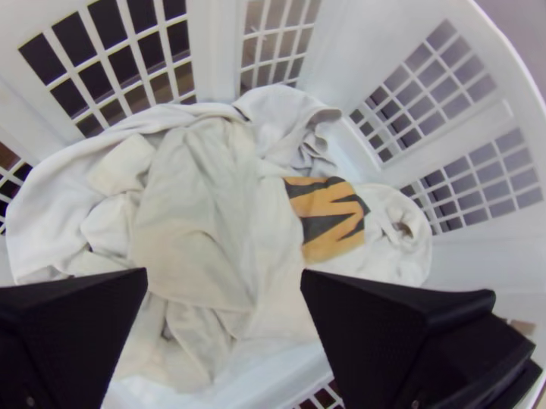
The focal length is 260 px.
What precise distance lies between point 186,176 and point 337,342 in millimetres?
149

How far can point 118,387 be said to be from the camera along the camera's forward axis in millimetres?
185

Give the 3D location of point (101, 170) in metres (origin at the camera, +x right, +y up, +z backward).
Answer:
(-0.125, 0.026, -0.161)

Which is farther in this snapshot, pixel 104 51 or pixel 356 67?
pixel 356 67

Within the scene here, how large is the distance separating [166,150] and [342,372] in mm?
178

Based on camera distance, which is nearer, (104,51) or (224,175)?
(104,51)

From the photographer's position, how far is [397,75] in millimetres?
244

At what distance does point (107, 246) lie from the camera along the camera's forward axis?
0.17 meters

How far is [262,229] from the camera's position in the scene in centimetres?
22.8

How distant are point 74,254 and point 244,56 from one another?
22.1cm

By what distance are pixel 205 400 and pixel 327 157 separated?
0.30 m

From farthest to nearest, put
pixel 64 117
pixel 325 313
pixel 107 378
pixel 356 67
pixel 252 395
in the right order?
1. pixel 356 67
2. pixel 252 395
3. pixel 64 117
4. pixel 325 313
5. pixel 107 378

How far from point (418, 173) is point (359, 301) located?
28.1cm

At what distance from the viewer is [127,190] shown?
174mm

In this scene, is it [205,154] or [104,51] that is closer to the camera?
[104,51]

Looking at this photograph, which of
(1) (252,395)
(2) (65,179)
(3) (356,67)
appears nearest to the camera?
(2) (65,179)

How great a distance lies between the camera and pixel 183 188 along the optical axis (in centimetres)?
17.9

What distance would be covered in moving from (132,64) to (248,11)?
0.313 feet

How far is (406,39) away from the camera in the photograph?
204 mm

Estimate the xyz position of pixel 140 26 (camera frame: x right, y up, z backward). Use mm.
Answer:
(-71, 107, -113)

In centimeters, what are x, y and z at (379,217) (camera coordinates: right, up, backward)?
(13.5, -1.6, -31.1)

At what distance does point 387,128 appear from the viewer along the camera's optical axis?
299 mm

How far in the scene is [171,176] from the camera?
0.18 metres
